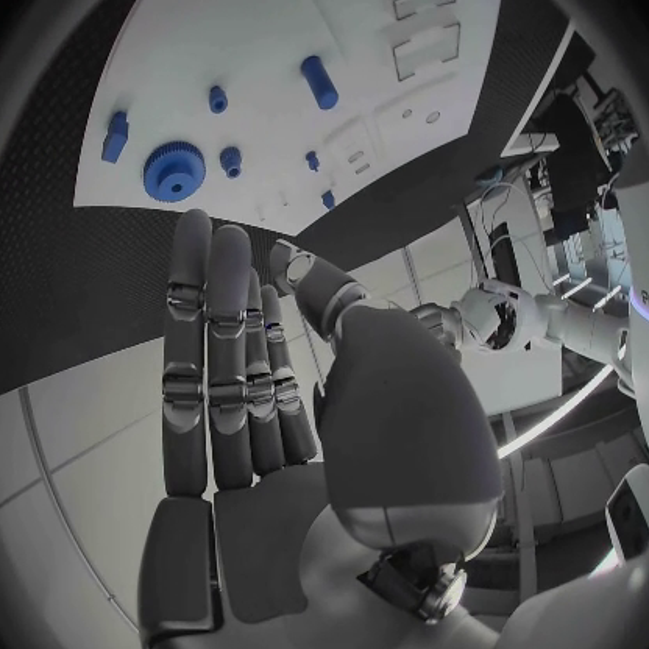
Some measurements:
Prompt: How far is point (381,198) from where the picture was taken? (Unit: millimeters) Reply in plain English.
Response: Along the camera's viewing axis, point (381,198) is 479 mm out.

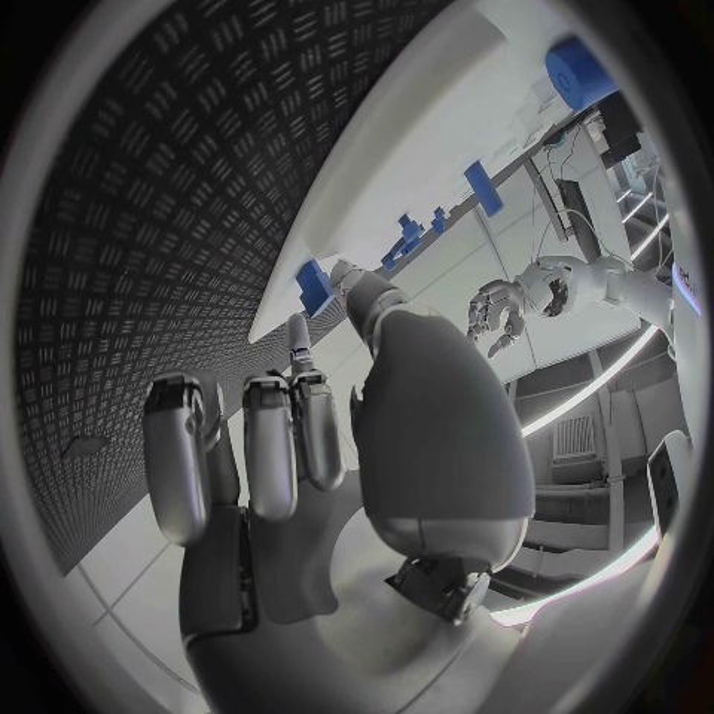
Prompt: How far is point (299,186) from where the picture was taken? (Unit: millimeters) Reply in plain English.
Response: Along the camera's viewing axis, point (299,186) is 70 mm out.

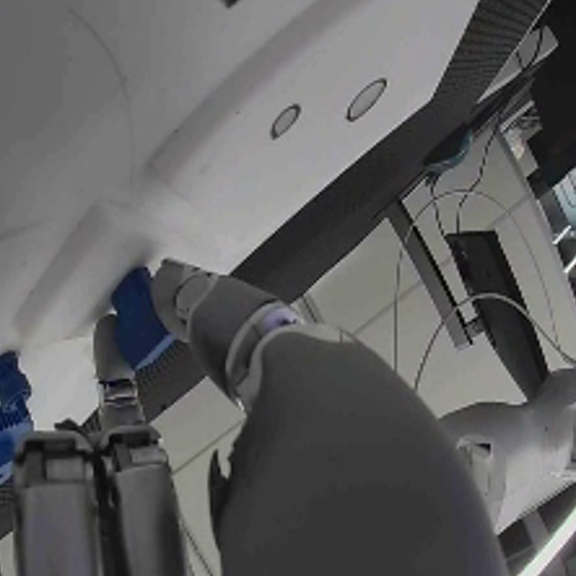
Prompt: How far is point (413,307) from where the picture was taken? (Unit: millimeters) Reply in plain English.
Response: Along the camera's viewing axis, point (413,307) is 1397 mm out.

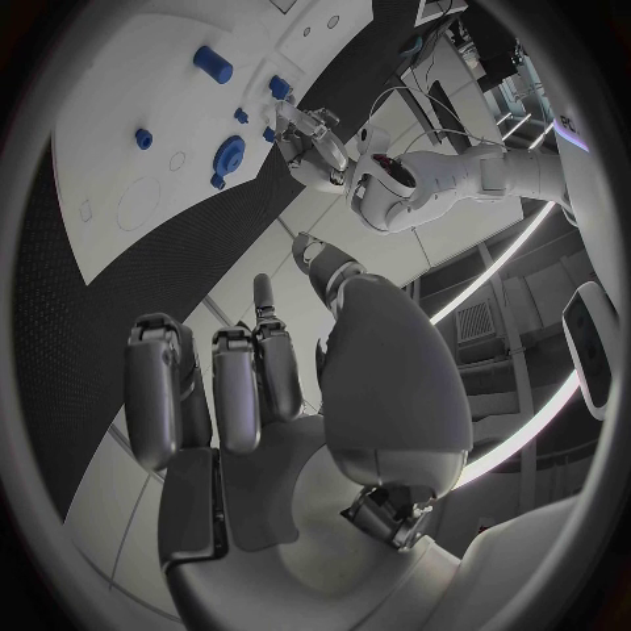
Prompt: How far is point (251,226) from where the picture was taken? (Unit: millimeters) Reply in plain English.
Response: Along the camera's viewing axis, point (251,226) is 737 mm out.

